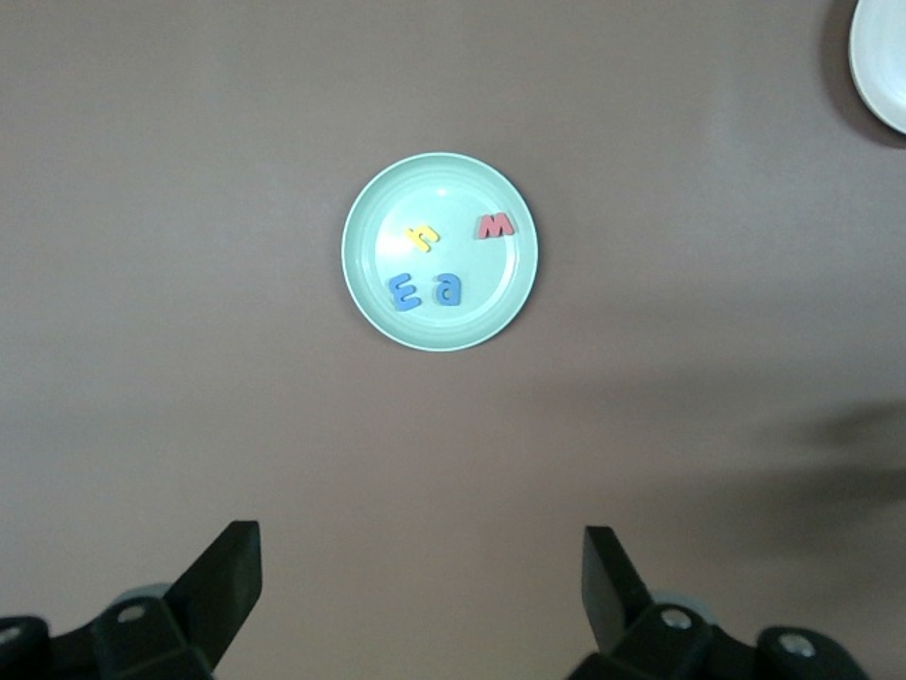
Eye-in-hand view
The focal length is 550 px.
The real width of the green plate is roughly 201 mm.
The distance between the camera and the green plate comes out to 584 mm.
